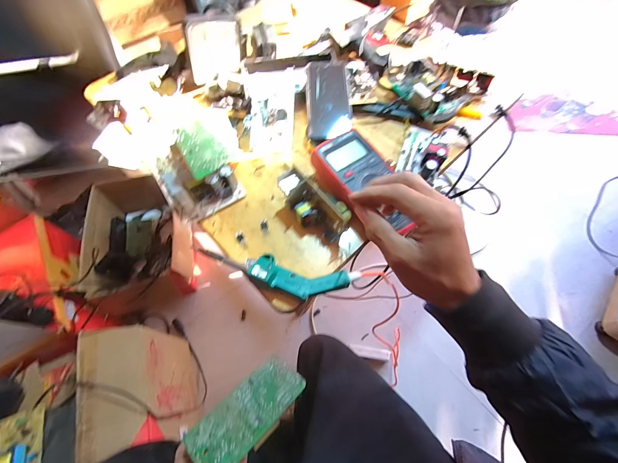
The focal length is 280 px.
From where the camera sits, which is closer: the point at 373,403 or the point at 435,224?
the point at 435,224

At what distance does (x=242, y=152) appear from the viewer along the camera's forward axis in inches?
19.34

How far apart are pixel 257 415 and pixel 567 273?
43.05 inches

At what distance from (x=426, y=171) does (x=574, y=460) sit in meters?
0.353

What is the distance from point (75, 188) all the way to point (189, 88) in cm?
89.7

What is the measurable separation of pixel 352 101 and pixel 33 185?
3.894 ft

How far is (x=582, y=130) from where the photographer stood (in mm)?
1206

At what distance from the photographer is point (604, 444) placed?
0.220m

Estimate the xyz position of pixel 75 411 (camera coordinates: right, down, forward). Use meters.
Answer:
(-0.392, 0.302, 0.473)

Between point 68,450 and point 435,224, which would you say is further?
point 68,450

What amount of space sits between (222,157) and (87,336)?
1.403ft

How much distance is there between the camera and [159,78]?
0.537 m

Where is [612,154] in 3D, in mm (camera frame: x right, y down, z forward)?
(1248, -319, 1162)

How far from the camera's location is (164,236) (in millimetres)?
962

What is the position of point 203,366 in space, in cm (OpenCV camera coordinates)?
(-31.2, 40.1, 83.9)

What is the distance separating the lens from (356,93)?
1.706ft

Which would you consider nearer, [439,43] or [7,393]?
[7,393]

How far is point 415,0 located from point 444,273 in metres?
1.519

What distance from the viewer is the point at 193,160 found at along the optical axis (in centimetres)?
38.2

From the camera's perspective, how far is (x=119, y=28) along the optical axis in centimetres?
101.4

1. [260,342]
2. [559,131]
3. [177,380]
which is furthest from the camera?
[559,131]

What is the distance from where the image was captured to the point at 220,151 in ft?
1.422

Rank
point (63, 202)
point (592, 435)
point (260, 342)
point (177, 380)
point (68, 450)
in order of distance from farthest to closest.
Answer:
point (63, 202) → point (260, 342) → point (177, 380) → point (68, 450) → point (592, 435)
